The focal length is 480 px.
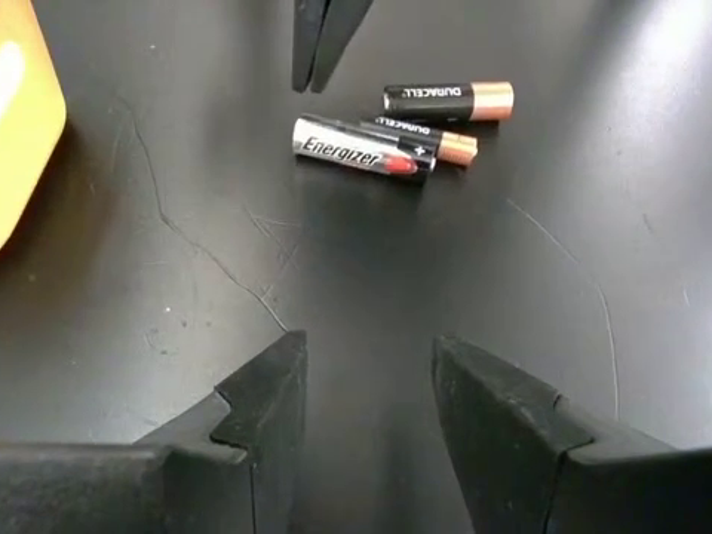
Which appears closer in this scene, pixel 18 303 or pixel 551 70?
pixel 18 303

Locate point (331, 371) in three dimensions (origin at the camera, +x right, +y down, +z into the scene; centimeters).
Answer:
(-0.8, 3.3, 15.0)

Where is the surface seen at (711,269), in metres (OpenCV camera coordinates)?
(0.131, 0.001, 0.184)

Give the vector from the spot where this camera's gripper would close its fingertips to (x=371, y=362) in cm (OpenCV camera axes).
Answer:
(0.1, 1.0, 4.3)

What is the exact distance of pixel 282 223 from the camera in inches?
6.81

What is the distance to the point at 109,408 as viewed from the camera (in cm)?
13.8

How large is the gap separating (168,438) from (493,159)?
172mm

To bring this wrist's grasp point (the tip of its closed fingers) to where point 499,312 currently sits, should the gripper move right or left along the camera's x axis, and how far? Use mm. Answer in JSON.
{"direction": "right", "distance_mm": 45}

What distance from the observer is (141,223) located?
167mm

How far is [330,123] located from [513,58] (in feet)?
0.347

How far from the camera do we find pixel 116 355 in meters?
0.145

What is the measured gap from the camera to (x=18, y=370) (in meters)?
0.140

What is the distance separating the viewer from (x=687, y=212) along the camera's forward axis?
0.196 m

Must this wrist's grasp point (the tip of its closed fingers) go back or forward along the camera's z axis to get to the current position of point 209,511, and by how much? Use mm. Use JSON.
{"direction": "back", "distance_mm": 67}

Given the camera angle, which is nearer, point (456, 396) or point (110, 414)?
point (456, 396)

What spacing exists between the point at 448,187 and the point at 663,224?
8.4 cm

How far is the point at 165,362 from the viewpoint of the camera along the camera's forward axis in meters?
0.145

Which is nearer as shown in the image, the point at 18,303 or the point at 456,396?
the point at 456,396

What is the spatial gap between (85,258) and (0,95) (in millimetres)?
55

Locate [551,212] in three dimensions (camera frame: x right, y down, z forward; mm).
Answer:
(74, -21, 188)

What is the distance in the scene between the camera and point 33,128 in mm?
150

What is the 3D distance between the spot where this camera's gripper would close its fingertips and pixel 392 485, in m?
0.051

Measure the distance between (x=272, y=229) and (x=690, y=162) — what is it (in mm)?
177

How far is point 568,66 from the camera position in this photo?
0.755 ft

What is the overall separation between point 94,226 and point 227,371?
73 mm

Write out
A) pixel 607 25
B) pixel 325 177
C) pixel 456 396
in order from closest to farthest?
pixel 456 396 → pixel 325 177 → pixel 607 25

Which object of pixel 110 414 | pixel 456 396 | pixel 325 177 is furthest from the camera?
pixel 325 177
